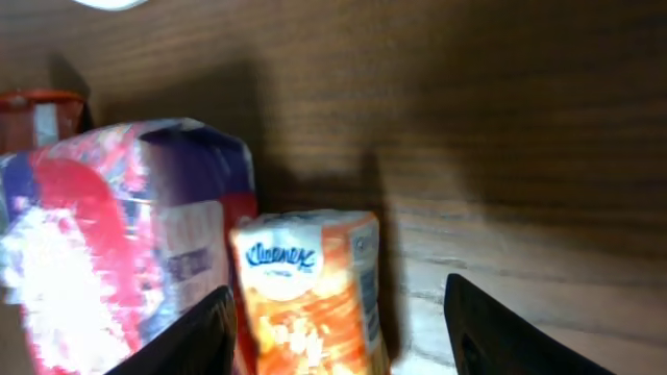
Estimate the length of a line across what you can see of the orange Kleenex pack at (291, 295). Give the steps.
True size: about 5.1 cm
Opposite edges: (243, 298), (377, 290)
Size in pixels = sqrt((377 - 243)^2 + (298 - 290)^2) = 134 px
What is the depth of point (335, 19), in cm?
13.2
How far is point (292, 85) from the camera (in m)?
0.144
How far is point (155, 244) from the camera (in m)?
0.111
